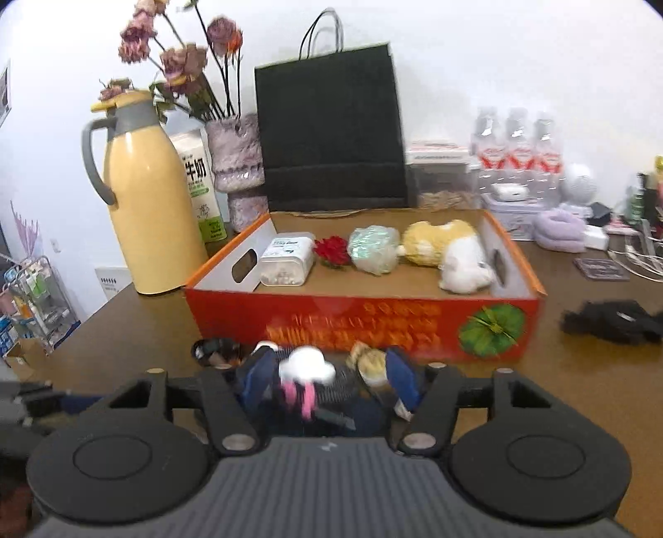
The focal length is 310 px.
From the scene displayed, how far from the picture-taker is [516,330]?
0.220m

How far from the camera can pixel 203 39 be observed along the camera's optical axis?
1.640 ft

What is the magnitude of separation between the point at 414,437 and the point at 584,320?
290 millimetres

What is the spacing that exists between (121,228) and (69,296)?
1.440 m

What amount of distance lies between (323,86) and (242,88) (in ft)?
0.742

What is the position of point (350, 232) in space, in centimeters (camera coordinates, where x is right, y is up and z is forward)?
(2.8, 6.4, 43.8)

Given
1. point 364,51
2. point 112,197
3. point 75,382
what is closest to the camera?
point 75,382

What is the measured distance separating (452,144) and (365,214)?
8.24 inches

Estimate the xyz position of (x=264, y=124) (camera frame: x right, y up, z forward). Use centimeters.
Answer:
(-12.0, 27.4, 49.8)

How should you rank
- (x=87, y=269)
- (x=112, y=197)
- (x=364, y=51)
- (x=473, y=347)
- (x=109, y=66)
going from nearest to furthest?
(x=473, y=347) < (x=112, y=197) < (x=364, y=51) < (x=109, y=66) < (x=87, y=269)

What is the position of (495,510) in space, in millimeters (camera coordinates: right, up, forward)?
(27, -38, 34)

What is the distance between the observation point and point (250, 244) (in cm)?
40.6

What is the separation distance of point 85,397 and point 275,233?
0.355 meters

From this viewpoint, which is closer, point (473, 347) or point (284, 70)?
point (473, 347)

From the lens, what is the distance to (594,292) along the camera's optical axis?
0.296m

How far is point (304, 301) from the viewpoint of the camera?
0.249 meters

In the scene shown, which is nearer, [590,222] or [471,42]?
[471,42]

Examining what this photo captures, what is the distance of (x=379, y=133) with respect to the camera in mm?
451

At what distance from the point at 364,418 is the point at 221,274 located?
235mm

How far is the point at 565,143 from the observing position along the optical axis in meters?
0.440

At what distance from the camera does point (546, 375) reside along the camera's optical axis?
212 mm

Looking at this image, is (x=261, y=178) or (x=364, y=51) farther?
(x=261, y=178)

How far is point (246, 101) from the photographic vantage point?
21.88 inches
